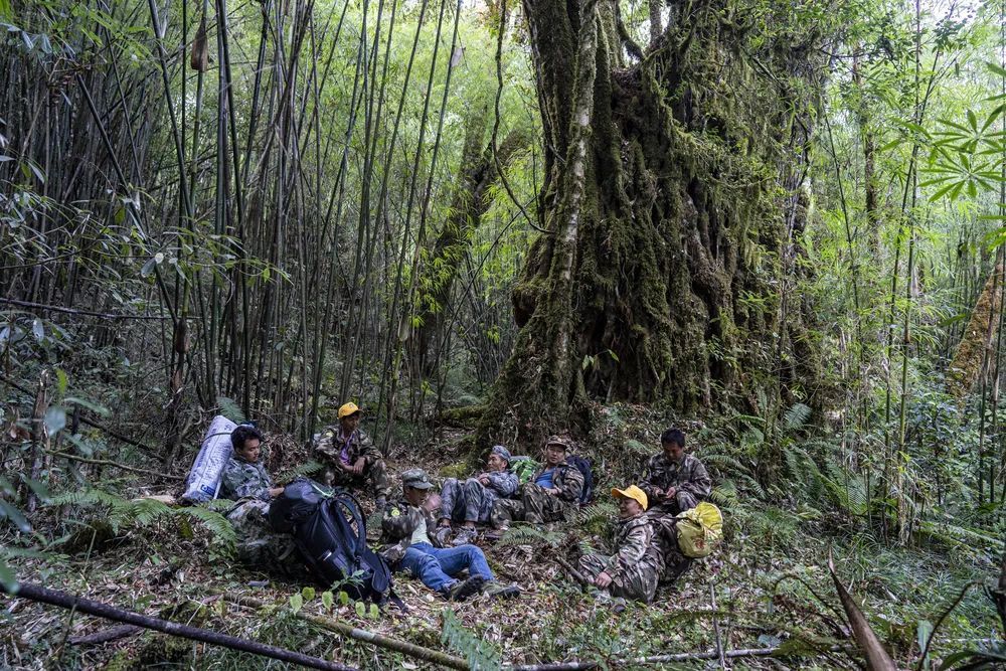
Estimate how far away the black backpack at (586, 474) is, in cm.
475.0
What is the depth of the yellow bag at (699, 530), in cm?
350.4
